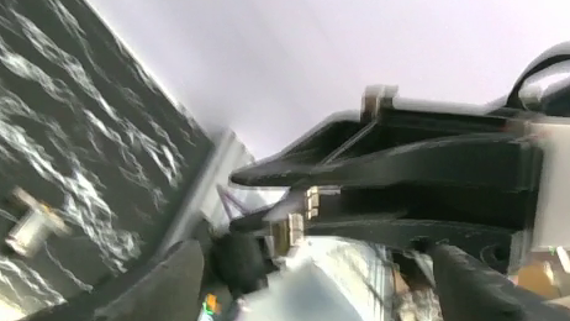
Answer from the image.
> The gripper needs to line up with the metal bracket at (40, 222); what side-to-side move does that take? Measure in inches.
left 11.2 inches
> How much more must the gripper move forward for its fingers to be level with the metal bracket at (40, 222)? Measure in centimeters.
20.4 centimeters
